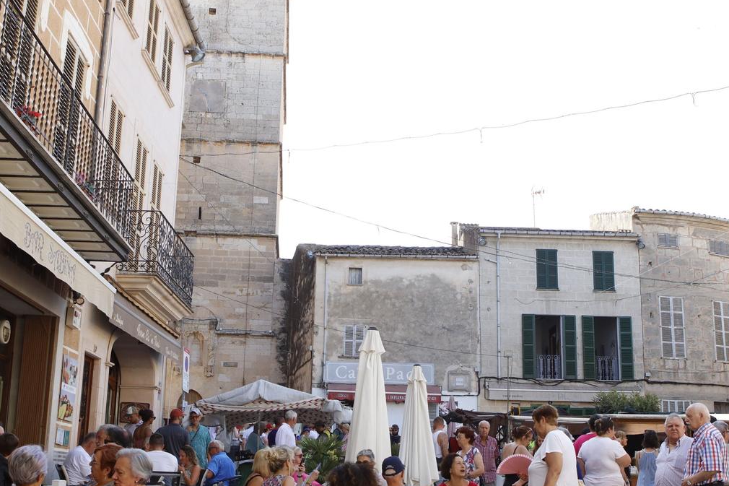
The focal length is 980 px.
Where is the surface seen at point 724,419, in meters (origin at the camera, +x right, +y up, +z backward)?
(7.32, -3.59, -20.14)

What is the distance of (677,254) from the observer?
35.1m

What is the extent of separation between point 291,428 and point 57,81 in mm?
8149

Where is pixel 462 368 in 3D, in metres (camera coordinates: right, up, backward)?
(3.34, -4.30, -33.69)

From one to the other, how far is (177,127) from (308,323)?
1507cm

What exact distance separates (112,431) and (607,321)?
86.7 ft

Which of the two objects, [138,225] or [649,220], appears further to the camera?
[649,220]

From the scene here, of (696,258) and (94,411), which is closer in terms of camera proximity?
(94,411)

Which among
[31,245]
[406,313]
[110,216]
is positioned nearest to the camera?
[31,245]

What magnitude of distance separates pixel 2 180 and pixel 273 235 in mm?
27527

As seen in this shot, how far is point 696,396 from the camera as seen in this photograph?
3423 cm

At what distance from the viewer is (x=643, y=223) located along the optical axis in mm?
35220

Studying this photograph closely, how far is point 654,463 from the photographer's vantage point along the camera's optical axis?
13.5 metres

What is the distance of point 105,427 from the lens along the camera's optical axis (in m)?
11.3

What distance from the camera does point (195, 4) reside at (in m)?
40.2

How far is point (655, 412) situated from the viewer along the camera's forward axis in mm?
32527

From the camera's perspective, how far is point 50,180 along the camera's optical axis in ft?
31.2

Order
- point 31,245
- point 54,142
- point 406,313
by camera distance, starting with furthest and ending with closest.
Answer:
point 406,313 > point 54,142 > point 31,245

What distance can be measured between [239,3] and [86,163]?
1154 inches

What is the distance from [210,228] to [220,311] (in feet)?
10.6

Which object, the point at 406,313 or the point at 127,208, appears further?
the point at 406,313

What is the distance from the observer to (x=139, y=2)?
16685 millimetres

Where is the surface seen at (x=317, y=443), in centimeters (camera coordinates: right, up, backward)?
(-62, -263, -1286)
